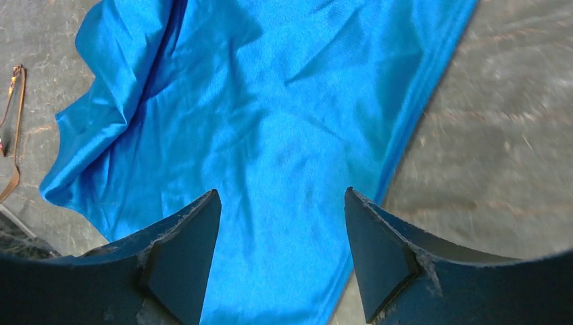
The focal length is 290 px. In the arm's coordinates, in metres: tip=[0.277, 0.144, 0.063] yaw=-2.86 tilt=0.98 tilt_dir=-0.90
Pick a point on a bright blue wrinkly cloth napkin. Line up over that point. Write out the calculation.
Bright blue wrinkly cloth napkin: at (255, 98)
Going straight down, the gripper lands at: (324, 187)
Offset right in the image ≈ -0.056 m
Offset up in the image ≈ 0.066 m
Image right, in the arm's axes = (cos(yaw), sin(yaw)) = (cos(-2.86), sin(-2.86)) = (-0.961, -0.278)
Image up, in the arm's axes = (-sin(yaw), cos(yaw)) = (0.278, -0.961)
Move = offset right × image right + offset up × image up = -0.056 × (-0.961, -0.278) + 0.066 × (0.278, -0.961) = (0.072, -0.048) m
Target = tip + move = (0.277, 0.144) + (0.072, -0.048) = (0.349, 0.096) m
Distance to move = √(0.072² + (-0.048)²) = 0.087 m
Lined up before moving (within 0.02 m)? 0.087 ≥ 0.02, so no
